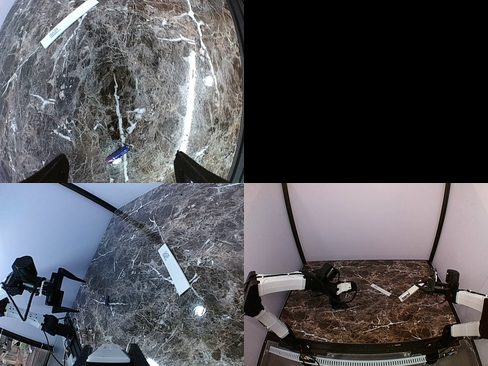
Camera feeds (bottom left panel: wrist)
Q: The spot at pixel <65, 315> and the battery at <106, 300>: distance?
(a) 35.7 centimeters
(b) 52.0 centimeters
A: b
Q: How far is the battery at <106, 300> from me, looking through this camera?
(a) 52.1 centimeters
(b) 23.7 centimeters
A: a
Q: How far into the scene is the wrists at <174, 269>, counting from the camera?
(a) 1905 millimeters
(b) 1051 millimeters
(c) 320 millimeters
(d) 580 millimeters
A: c
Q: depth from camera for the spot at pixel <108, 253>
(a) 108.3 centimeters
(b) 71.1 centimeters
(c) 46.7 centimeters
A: b
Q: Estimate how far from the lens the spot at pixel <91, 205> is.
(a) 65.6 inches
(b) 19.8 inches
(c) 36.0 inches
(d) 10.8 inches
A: c
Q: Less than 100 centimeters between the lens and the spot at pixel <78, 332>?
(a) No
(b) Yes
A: b
